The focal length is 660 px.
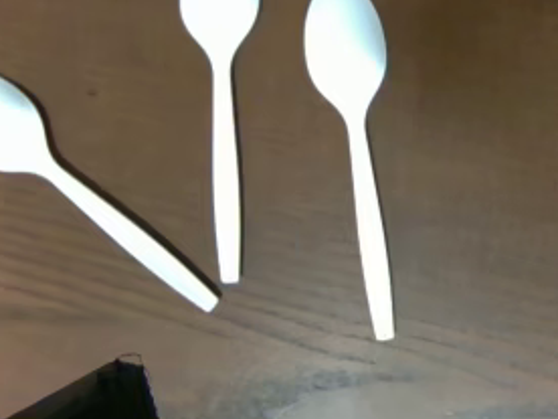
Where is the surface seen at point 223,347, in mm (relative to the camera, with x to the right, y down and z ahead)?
(-23, 63, 320)

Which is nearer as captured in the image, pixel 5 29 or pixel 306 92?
pixel 306 92

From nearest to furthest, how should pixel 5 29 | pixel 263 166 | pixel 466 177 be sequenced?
pixel 466 177, pixel 263 166, pixel 5 29

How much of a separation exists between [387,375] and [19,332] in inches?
6.79

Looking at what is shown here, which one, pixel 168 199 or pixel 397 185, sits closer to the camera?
pixel 397 185

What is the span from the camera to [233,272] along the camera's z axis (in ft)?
1.04

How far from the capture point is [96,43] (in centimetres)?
33.0

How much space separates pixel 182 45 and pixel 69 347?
0.490ft

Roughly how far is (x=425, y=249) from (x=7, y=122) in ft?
0.66

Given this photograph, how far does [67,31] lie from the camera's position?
33.3 centimetres

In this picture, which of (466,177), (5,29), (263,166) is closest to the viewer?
(466,177)

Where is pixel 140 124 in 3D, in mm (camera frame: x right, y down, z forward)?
(-62, -40, 326)

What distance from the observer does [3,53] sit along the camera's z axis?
0.34 m

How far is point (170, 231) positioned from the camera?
0.33 meters

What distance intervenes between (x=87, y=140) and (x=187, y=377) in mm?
119

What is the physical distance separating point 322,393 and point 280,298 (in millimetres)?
48

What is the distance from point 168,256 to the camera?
1.058 ft

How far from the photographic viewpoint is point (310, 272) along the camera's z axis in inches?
12.20

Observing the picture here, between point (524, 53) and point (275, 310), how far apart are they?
16.5cm

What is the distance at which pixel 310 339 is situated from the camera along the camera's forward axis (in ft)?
1.02

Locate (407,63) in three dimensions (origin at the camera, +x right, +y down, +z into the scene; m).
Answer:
(0.059, -0.067, 0.296)

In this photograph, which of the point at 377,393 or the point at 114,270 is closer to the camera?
the point at 377,393

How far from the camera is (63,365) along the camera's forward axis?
0.34 m
